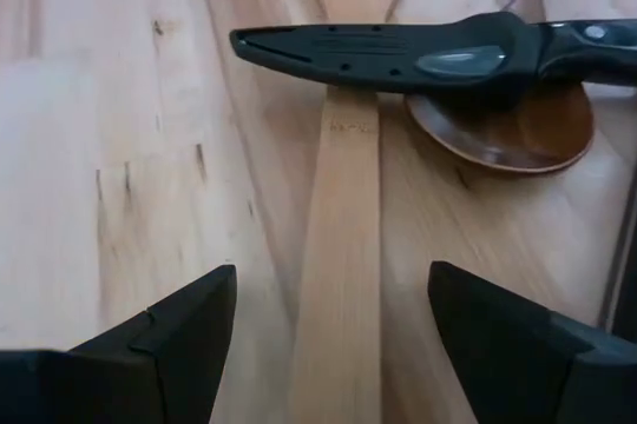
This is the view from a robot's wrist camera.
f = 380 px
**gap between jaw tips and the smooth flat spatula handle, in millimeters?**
15 millimeters away.

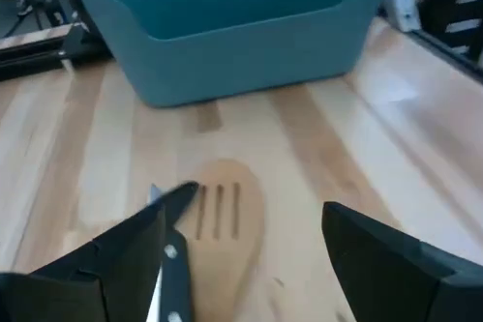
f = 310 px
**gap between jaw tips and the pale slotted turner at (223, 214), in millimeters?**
115 millimeters away.

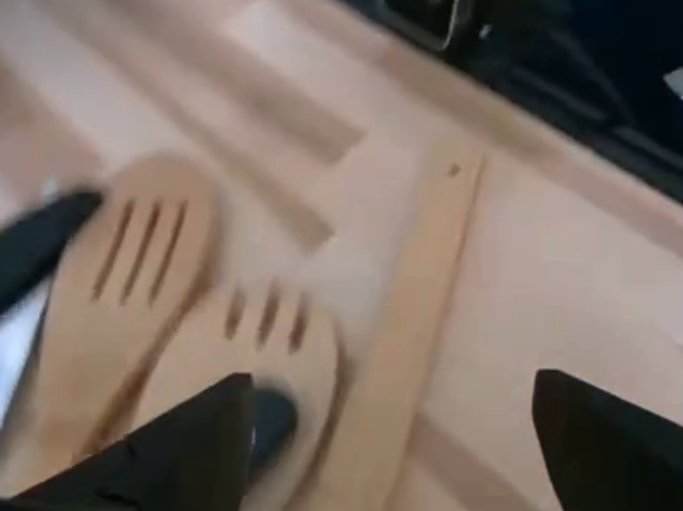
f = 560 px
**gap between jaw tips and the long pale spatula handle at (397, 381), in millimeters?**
83 millimeters away.

